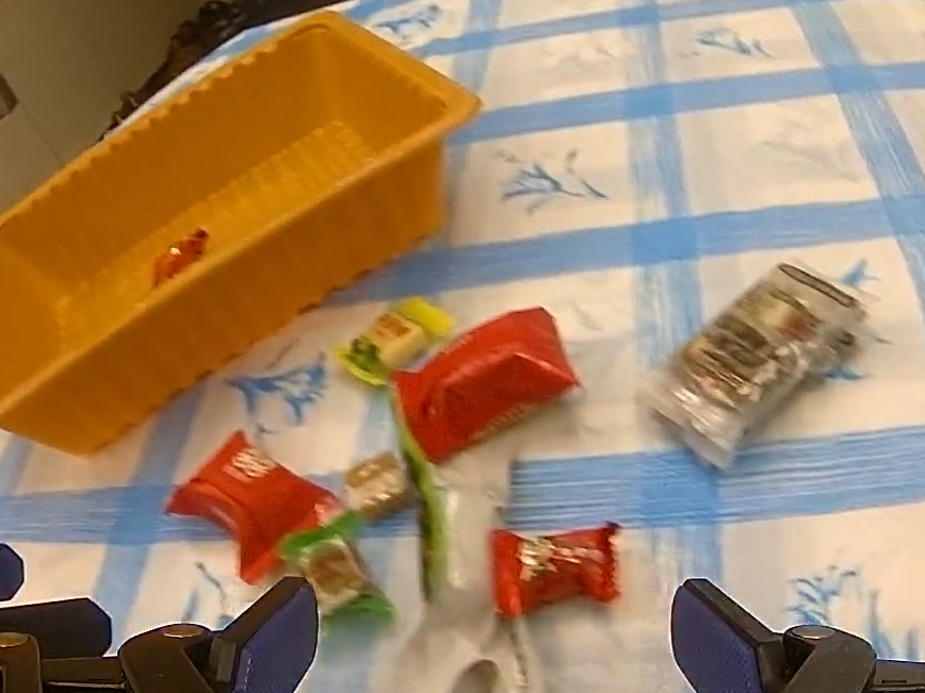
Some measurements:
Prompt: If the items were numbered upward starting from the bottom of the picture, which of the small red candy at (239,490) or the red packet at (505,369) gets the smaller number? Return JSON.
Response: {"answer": "the small red candy"}

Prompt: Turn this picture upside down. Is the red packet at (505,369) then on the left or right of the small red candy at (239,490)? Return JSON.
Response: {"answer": "left"}

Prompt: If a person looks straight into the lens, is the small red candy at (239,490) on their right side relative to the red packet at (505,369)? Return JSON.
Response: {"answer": "yes"}

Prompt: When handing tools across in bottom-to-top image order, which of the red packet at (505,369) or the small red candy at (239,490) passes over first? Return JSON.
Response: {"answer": "the small red candy"}

